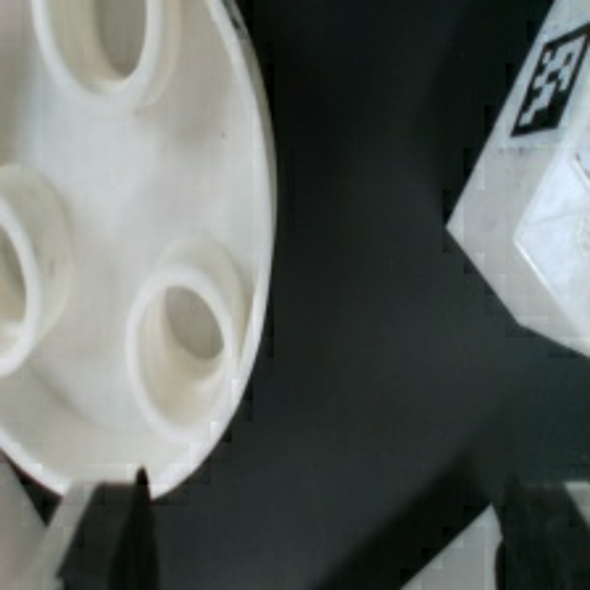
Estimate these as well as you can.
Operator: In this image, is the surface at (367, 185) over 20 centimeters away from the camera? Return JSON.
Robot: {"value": false}
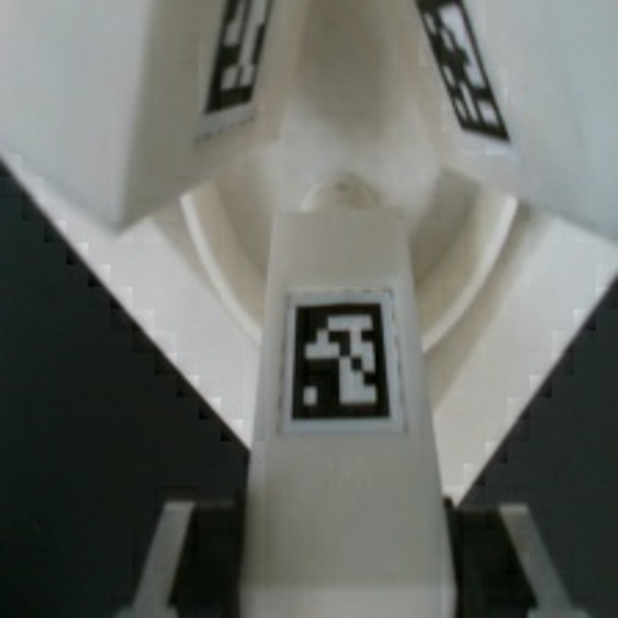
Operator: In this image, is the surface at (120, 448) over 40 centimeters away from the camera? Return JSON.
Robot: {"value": false}
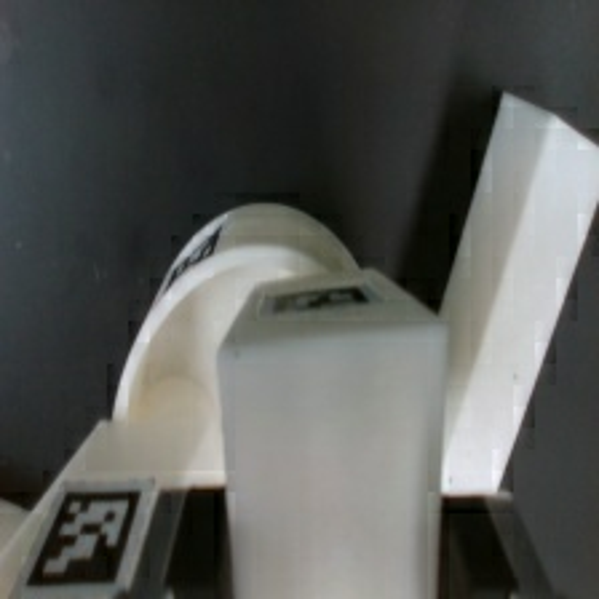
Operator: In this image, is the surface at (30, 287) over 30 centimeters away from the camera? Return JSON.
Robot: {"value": false}
